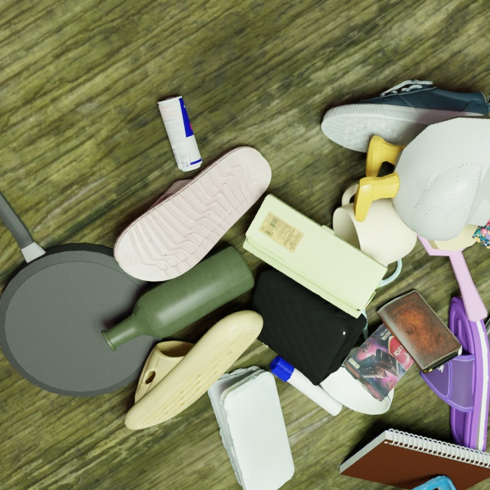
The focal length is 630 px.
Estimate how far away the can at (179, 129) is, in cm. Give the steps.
Edge pixels: (169, 97), (192, 170)
Physical size parallel to the image plane ≈ 10.0 cm
Size in the image = √((192 - 169)² + (170 - 97)²) = 77 px
Depth = focal length × physical size / size in the image = 630 × 10.0 / 77 = 81.8 cm
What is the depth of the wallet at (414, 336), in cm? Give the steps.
Edge pixels: (394, 298), (445, 363)
Physical size parallel to the image plane ≈ 12.1 cm
Size in the image = √((445 - 394)² + (363 - 298)²) = 83 px
Depth = focal length × physical size / size in the image = 630 × 12.1 / 83 = 91.8 cm
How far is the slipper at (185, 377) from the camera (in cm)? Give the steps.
Edge pixels: (133, 430), (255, 311)
Physical size parallel to the image plane ≈ 23.9 cm
Size in the image = √((255 - 133)² + (430 - 311)²) = 170 px
Depth = focal length × physical size / size in the image = 630 × 23.9 / 170 = 88.6 cm
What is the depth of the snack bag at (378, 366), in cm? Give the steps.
Edge pixels: (354, 378), (398, 340)
Physical size parallel to the image plane ≈ 8.4 cm
Size in the image = √((398 - 354)² + (378 - 340)²) = 58 px
Depth = focal length × physical size / size in the image = 630 × 8.4 / 58 = 91.2 cm
